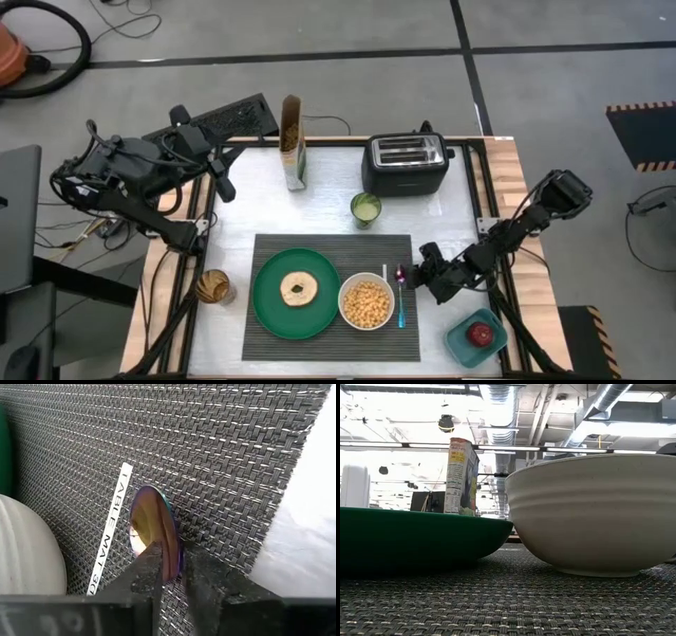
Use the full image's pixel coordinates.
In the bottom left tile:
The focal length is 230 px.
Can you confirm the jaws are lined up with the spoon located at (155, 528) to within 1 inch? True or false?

True.

